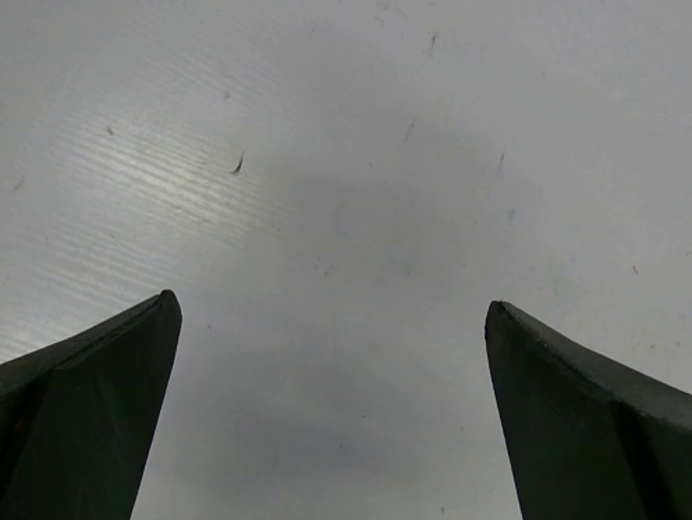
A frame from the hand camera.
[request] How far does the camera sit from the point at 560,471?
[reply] 9.7 centimeters
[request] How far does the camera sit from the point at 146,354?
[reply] 12.7 centimeters
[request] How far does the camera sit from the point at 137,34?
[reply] 29.2 centimeters
